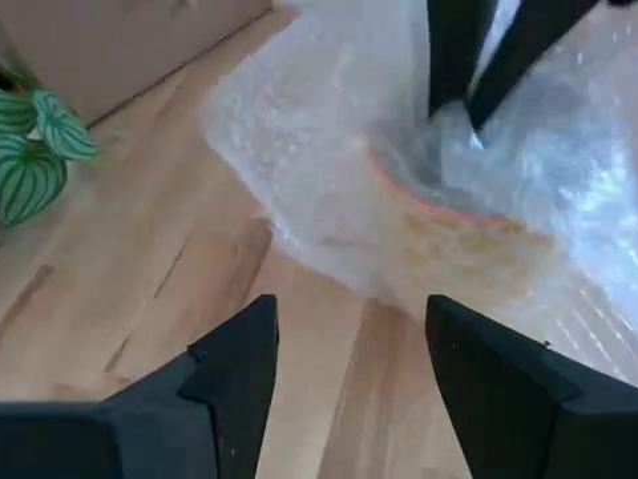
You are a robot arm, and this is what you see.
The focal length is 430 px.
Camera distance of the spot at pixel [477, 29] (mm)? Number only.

137

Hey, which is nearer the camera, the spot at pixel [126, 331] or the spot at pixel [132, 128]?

spot at pixel [126, 331]

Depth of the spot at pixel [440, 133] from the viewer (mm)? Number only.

160

